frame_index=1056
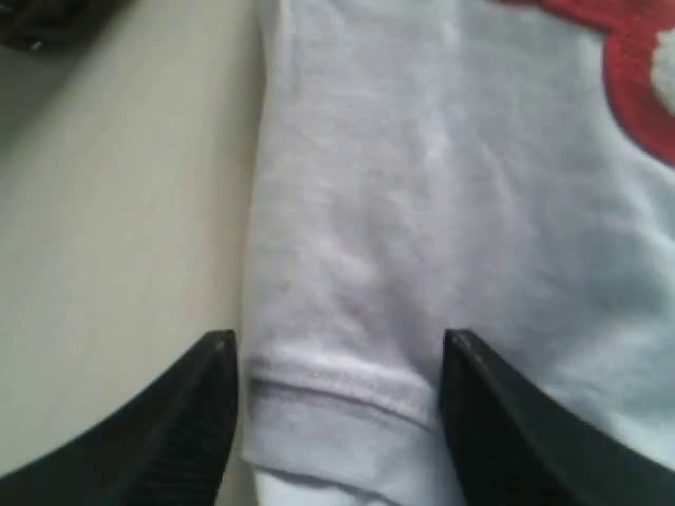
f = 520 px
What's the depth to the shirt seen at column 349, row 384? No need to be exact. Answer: I'd say 5 inches.
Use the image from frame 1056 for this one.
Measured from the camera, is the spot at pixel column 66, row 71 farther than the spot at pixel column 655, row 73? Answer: Yes
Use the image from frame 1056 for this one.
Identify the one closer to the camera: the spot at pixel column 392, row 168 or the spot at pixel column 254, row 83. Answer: The spot at pixel column 392, row 168 sits closer.
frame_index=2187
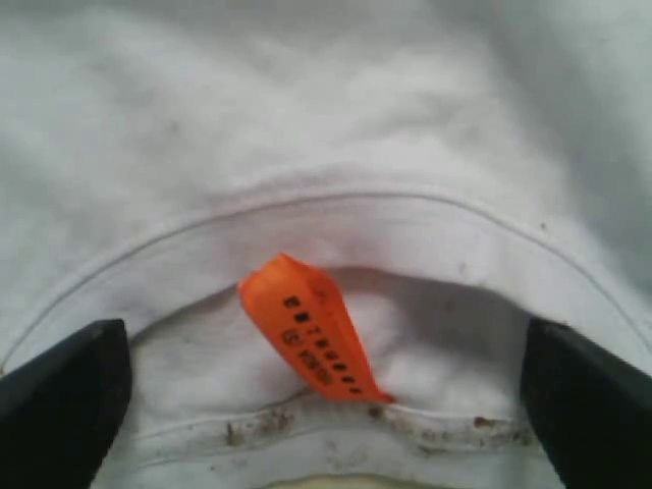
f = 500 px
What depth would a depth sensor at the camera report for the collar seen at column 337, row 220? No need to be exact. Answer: It's about 5 inches away.
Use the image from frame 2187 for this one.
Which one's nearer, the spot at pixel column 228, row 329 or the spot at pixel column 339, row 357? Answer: The spot at pixel column 339, row 357.
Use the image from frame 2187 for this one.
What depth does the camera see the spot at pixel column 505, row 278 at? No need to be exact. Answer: Its depth is about 4 inches.
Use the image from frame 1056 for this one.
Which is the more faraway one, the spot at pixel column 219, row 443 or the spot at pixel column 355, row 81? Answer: The spot at pixel column 355, row 81 is farther.
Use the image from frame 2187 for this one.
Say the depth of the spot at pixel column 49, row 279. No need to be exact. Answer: Estimated at 5 inches.
